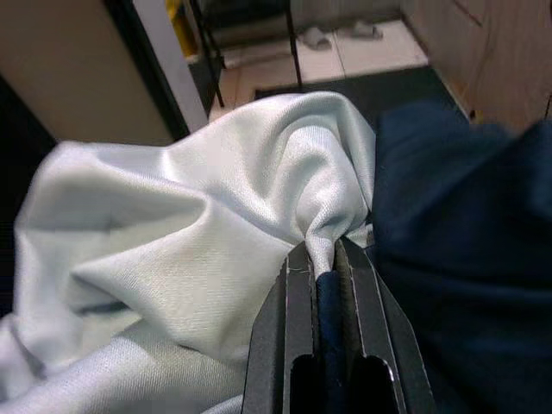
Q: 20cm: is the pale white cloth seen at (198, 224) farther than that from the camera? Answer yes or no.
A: no
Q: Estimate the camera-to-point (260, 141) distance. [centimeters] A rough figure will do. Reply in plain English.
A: It's about 12cm away.
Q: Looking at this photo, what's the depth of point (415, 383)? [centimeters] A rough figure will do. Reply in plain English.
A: I'd say 6cm.
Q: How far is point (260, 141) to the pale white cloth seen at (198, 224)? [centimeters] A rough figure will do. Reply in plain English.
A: That's roughly 4cm.
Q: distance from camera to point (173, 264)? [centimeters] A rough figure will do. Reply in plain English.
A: It's 9cm away.
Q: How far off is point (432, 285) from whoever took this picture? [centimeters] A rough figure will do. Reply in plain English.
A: I'd estimate 9cm.
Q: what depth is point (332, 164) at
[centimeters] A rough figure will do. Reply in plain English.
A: Approximately 11cm.
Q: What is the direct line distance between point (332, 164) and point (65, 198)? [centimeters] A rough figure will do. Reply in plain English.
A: About 8cm apart.
